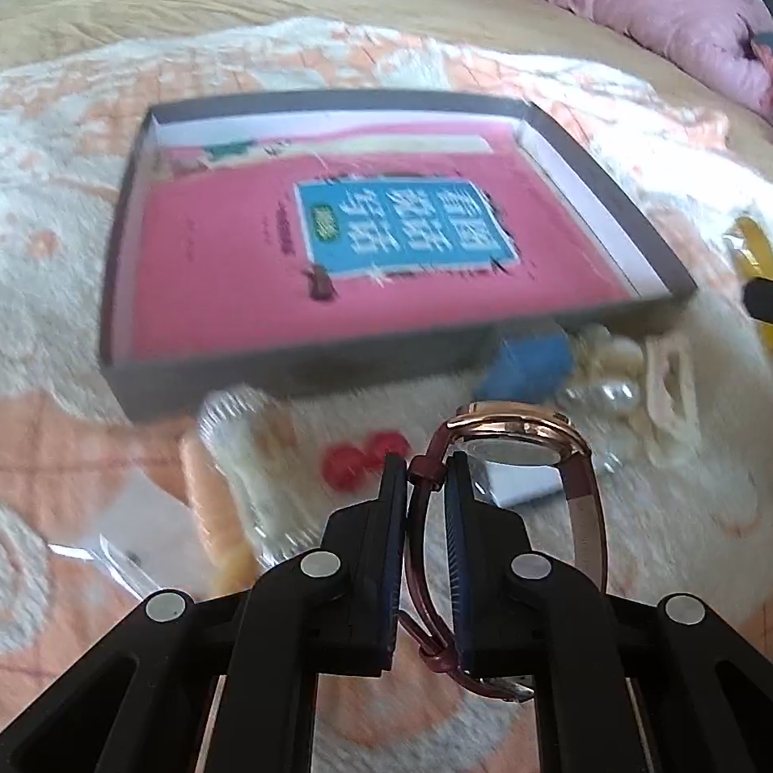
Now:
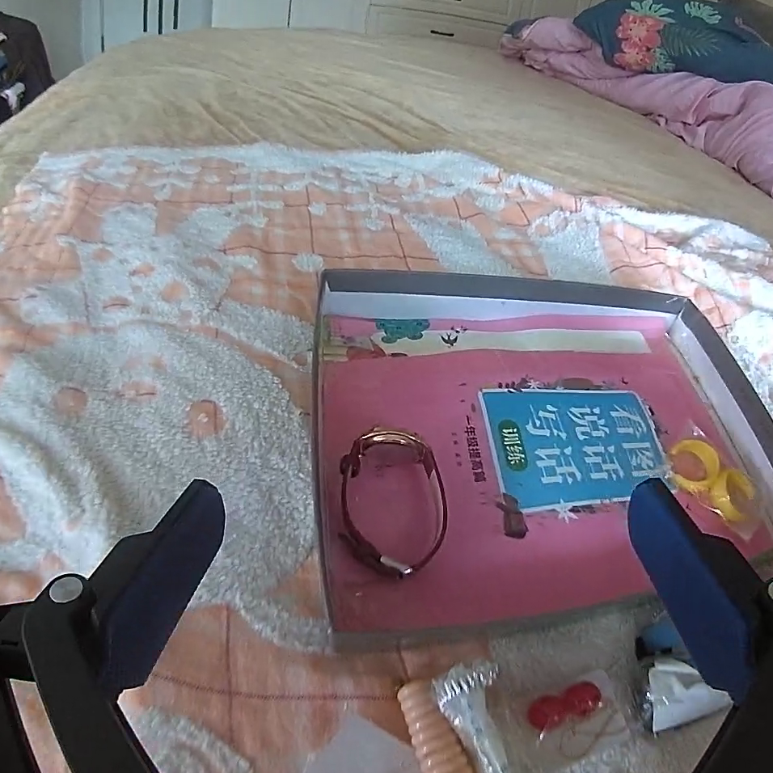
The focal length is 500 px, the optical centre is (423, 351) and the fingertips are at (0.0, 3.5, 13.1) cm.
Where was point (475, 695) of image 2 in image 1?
[236, 424]
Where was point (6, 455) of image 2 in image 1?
out of view
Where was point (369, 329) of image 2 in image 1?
[197, 153]
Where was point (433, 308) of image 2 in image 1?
[259, 128]
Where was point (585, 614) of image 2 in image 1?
[404, 375]
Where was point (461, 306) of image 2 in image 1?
[285, 123]
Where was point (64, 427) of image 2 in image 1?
out of view
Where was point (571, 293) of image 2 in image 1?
[399, 100]
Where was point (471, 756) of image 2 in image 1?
[230, 494]
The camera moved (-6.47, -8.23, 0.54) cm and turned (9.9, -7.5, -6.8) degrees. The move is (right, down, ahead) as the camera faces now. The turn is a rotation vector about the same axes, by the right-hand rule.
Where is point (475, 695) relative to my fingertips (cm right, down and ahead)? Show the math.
In image 1: (236, 424)
Lens distortion: too large to triangulate
Depth by eye ≈ 14.9 cm
Right of the camera ≈ 1.9 cm
Down from the camera ≈ 12.4 cm
From the fingertips = (right, down, depth) - fingertips = (1.9, 12.4, 14.9) - (0.0, 3.5, 13.1) = (1.9, 8.9, 1.8) cm
Between the fingers? no
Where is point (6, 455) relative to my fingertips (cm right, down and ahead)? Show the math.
In image 1: out of view, so can't triangulate
Depth by eye ≈ 20.2 cm
Right of the camera ≈ -23.3 cm
Down from the camera ≈ 5.8 cm
From the fingertips = (right, down, depth) - fingertips = (-23.3, 5.8, 20.2) - (0.0, 3.5, 13.1) = (-23.3, 2.3, 7.1) cm
Between the fingers? no
